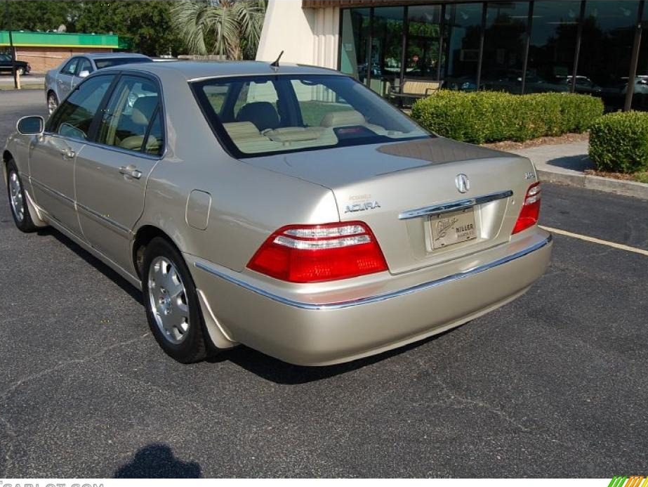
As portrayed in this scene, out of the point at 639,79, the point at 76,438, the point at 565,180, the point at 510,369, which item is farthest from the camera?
the point at 639,79

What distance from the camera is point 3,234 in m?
6.08

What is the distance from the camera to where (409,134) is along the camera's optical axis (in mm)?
3944

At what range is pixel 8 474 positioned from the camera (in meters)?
2.68

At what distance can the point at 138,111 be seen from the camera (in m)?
3.96

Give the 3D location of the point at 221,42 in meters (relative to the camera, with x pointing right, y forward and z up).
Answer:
(-3.93, 24.81, 7.71)

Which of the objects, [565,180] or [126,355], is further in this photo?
[565,180]

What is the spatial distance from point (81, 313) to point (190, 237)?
4.98ft

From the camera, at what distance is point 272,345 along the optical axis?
2.91m

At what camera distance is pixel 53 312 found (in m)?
4.31

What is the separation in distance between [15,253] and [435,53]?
14152 millimetres

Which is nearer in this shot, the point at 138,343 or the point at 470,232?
the point at 470,232

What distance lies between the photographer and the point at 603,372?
3594 millimetres

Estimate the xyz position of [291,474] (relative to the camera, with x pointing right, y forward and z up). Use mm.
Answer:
(-138, 2713, -964)

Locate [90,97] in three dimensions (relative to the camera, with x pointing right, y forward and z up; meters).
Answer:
(-1.68, 4.64, 1.05)

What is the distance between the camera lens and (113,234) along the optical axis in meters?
4.03

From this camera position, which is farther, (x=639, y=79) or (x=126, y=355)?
(x=639, y=79)

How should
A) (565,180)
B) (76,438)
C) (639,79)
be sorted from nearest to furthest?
(76,438)
(565,180)
(639,79)

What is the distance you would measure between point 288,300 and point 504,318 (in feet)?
6.75

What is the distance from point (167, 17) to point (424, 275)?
6176 centimetres

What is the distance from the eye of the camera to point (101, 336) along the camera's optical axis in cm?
395

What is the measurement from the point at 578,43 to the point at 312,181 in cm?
1381

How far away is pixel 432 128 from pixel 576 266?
20.1 feet
